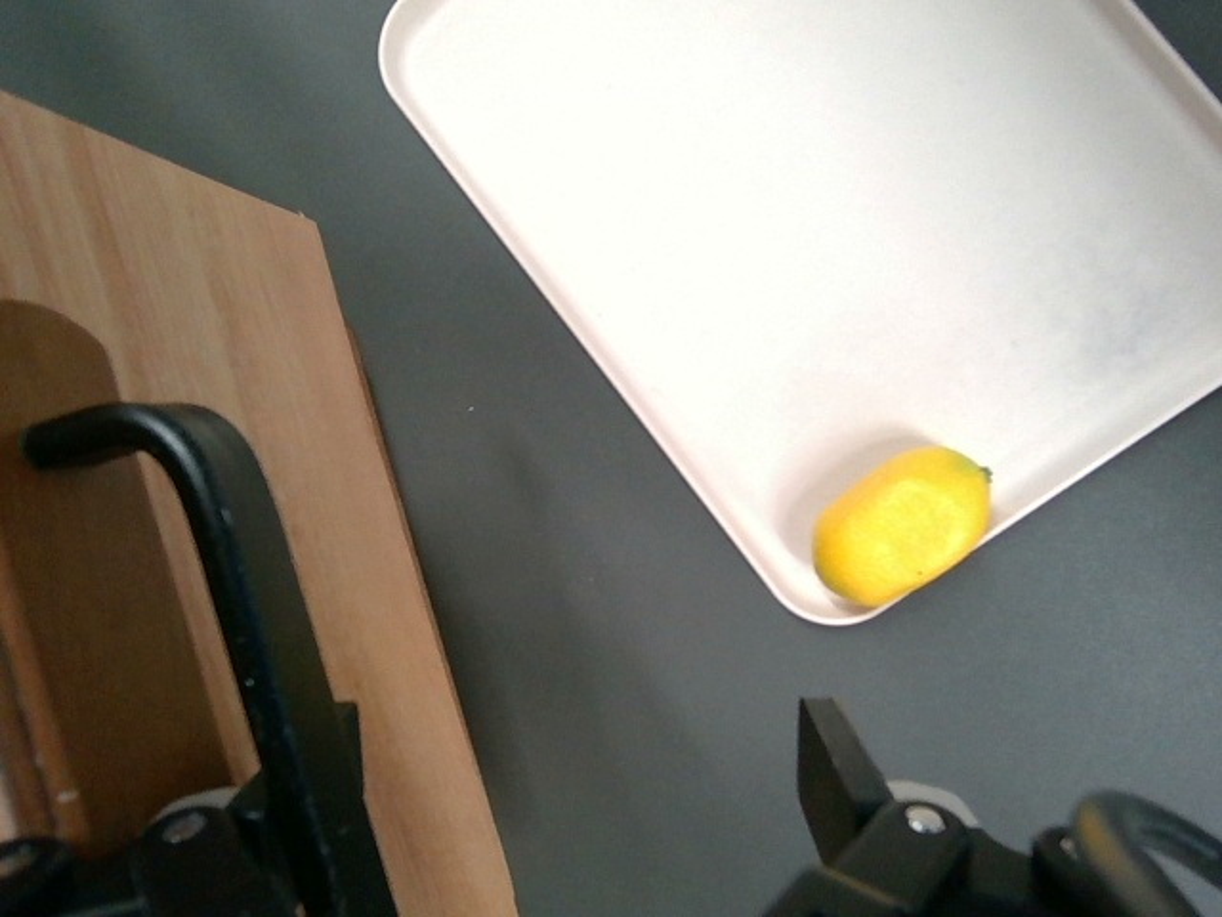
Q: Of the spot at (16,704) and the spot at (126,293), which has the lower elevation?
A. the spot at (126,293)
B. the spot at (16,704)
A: A
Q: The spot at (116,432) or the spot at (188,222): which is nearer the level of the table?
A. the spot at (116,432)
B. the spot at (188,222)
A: B
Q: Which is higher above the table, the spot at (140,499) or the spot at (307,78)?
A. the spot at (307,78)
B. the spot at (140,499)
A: B
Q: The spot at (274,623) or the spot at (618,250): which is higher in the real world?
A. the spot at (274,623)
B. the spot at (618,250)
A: A
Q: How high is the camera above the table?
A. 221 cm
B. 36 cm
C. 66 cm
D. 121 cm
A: B
